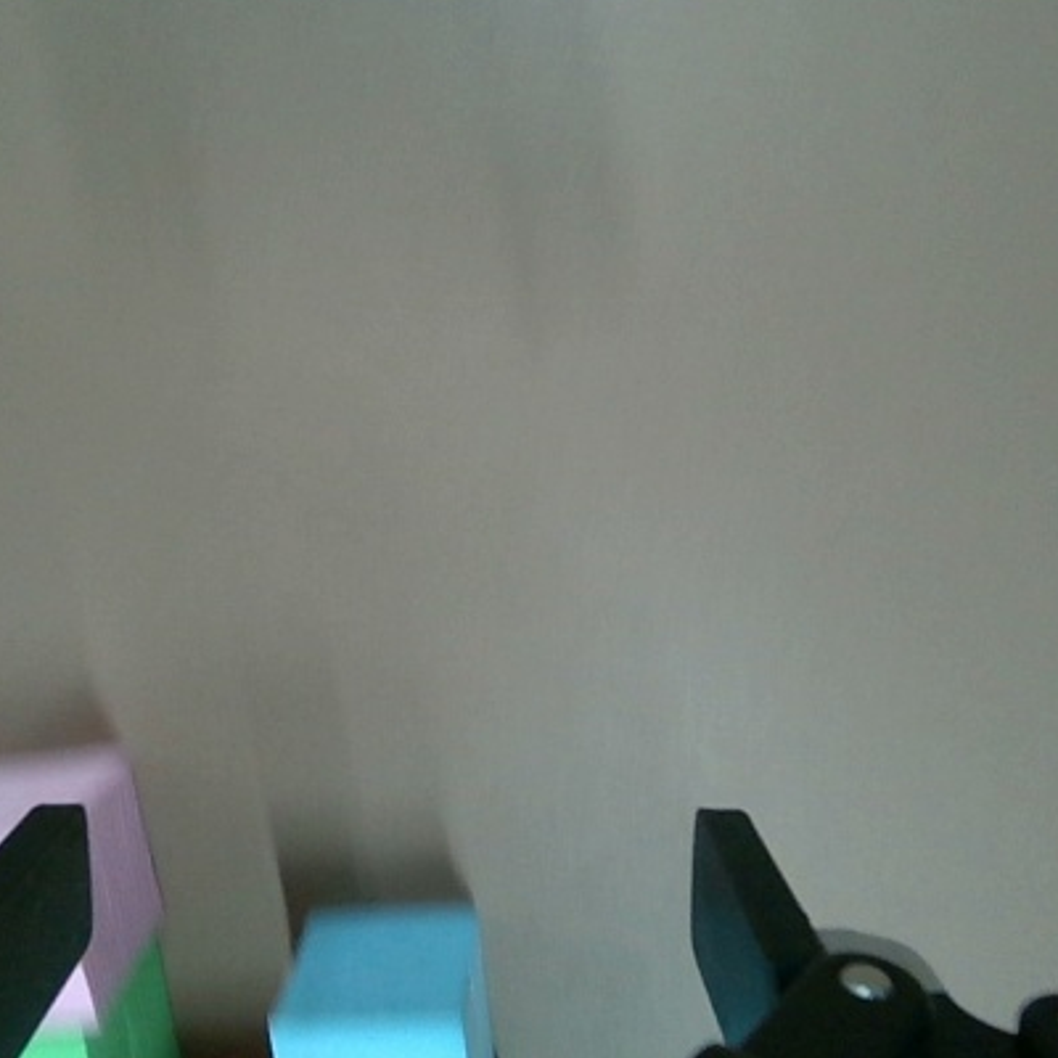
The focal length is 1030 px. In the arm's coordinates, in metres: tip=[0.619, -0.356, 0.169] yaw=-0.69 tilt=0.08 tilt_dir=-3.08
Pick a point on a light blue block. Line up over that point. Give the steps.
Light blue block: at (379, 1022)
Going straight down, the gripper lands at: (455, 592)
Error right in the image ≈ -0.020 m
Error up in the image ≈ -0.110 m
Image right, in the arm's axes = (cos(yaw), sin(yaw)) = (cos(-0.69), sin(-0.69)) = (0.771, -0.637)
Image up, in the arm's axes = (-sin(yaw), cos(yaw)) = (0.637, 0.771)
Move = error right × image right + error up × image up = -0.020 × (0.771, -0.637) + (-0.110) × (0.637, 0.771) = (-0.085, -0.072) m
Target = tip + move = (0.619, -0.356) + (-0.085, -0.072) = (0.534, -0.428) m
Distance to move = √((-0.085)² + (-0.072)²) = 0.111 m
Already lined up (within 0.02 m)? 0.111 ≥ 0.02, so no
